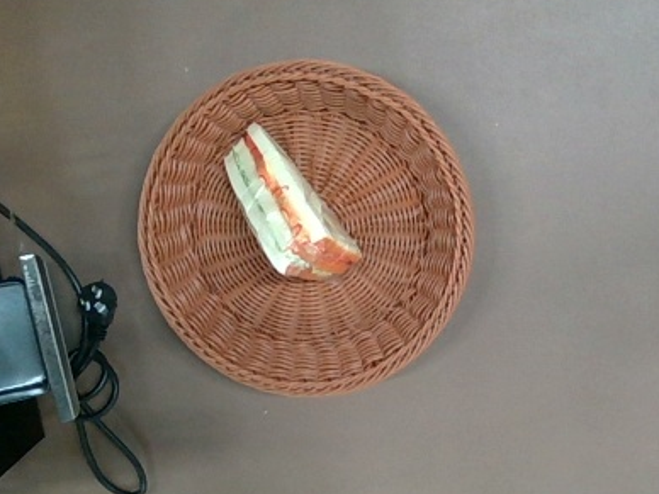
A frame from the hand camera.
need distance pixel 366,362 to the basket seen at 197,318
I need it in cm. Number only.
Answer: 15.9
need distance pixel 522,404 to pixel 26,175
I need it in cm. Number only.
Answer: 52.2
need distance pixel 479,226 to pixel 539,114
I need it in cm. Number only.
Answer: 11.4
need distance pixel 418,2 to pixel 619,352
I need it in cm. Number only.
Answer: 38.0
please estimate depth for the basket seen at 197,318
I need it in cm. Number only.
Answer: 60.5
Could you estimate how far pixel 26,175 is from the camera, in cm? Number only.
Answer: 62.7
